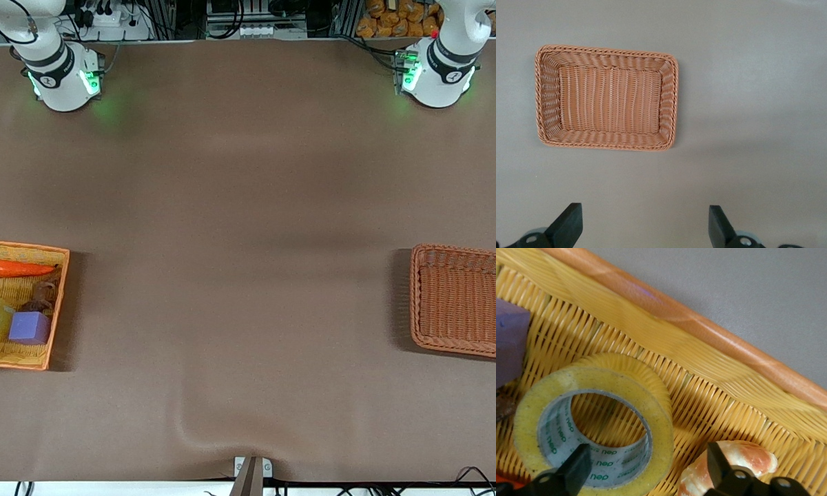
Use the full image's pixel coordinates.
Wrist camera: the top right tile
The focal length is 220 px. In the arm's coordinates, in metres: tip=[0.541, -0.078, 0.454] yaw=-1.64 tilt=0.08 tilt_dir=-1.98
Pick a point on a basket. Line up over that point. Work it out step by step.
Basket: pixel (606, 141)
Where the gripper would land: (643, 140)
Gap right in the picture ~ -0.097 m
Gap up in the picture ~ 0.000 m
Picture right, in the arm's axes = (cos(yaw), sin(yaw)) = (cos(-1.64), sin(-1.64)) = (-0.069, -0.998)
Picture up, in the arm's axes = (-sin(yaw), cos(yaw)) = (0.998, -0.069)
Move = gap right * picture right + gap up * picture up = -0.097 * (-0.069, -0.998) + 0.000 * (0.998, -0.069) = (0.007, 0.097) m
Target = tip + move = (0.541, -0.078) + (0.007, 0.097) = (0.548, 0.019) m
Distance to move = sqrt(0.007**2 + 0.097**2) = 0.097 m
Lined up before moving (within 0.02 m)? 0.097 >= 0.02, so no
